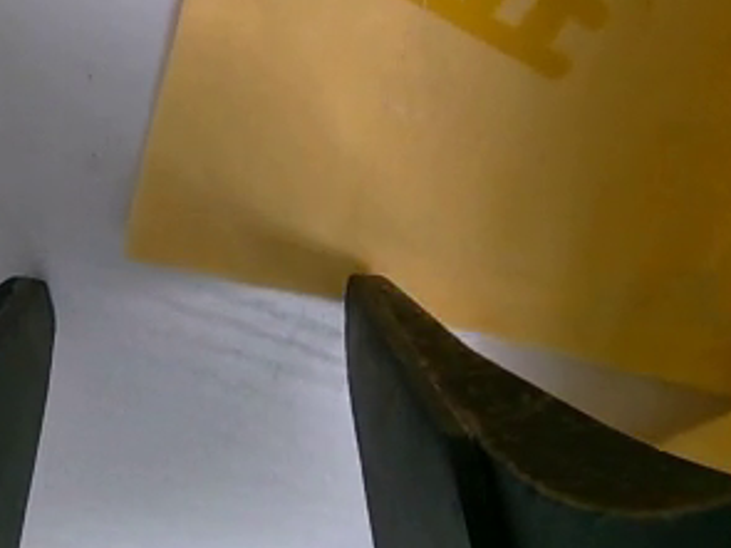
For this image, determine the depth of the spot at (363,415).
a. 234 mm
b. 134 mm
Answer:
b.
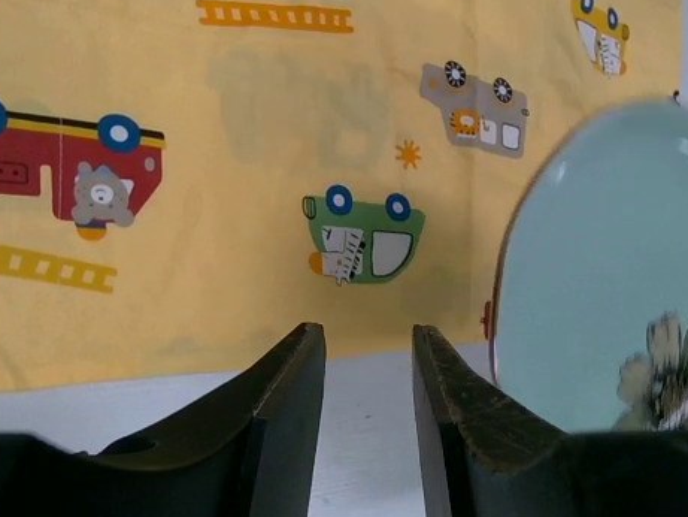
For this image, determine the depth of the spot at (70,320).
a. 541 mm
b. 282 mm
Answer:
b.
